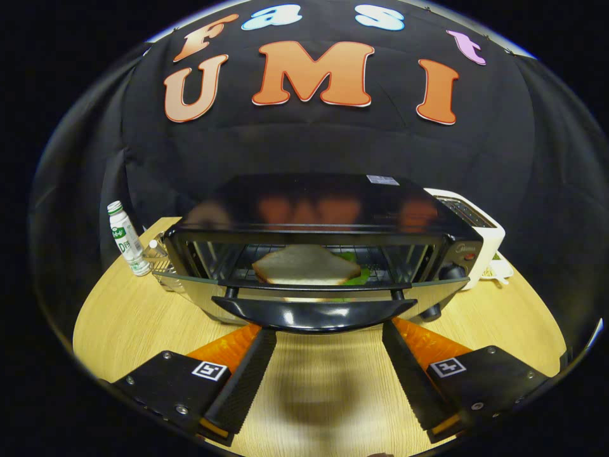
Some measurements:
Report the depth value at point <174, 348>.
About 21.1 cm.
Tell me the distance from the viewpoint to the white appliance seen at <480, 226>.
About 24.5 cm.
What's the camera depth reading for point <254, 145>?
About 58.4 cm.
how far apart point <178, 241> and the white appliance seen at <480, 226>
About 40.8 cm.
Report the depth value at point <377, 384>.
About 17.4 cm.
